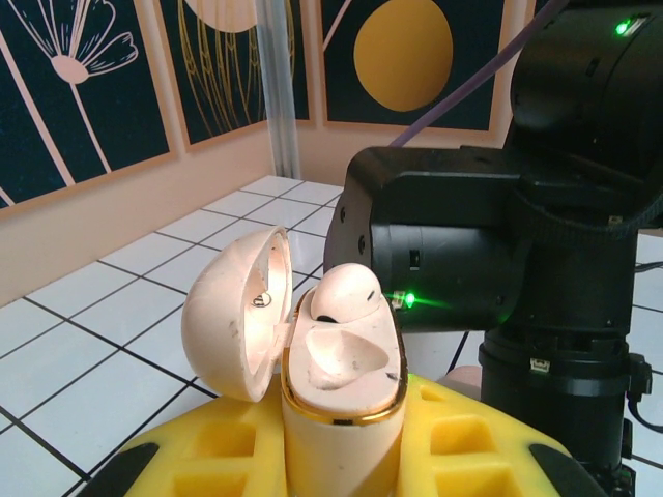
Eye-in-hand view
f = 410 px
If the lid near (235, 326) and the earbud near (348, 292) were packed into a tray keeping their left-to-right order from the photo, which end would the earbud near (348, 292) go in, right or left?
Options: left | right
right
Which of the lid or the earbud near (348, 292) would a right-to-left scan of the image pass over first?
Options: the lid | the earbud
the earbud
